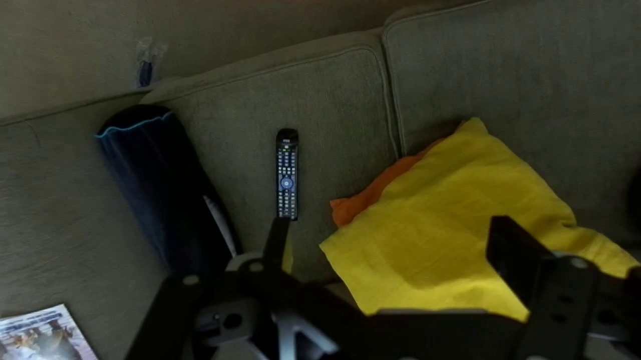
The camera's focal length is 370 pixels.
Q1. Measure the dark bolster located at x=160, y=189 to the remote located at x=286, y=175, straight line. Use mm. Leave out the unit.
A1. 261

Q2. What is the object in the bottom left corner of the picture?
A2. It looks like a magazine or a printed page with a picture on it.

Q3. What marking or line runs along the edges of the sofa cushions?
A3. A raised seam runs along the edges of the sofa cushions.

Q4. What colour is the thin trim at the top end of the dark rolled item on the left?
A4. The trim is bright blue or turquoise.

